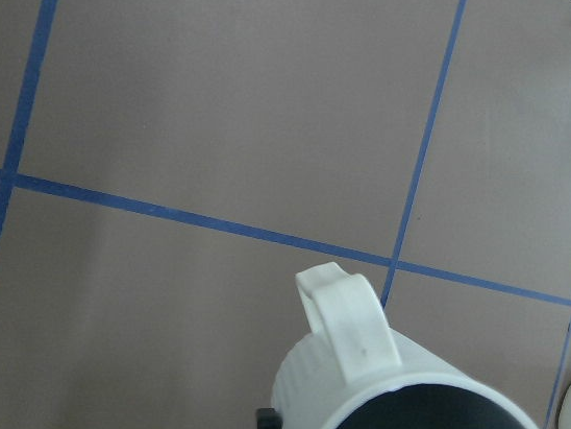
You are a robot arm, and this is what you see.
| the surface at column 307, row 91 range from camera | 46 cm. |
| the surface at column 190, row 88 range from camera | 40 cm. |
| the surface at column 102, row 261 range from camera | 38 cm. |
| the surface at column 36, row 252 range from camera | 36 cm. |
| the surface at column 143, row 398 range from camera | 42 cm. |
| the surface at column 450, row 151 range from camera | 58 cm. |
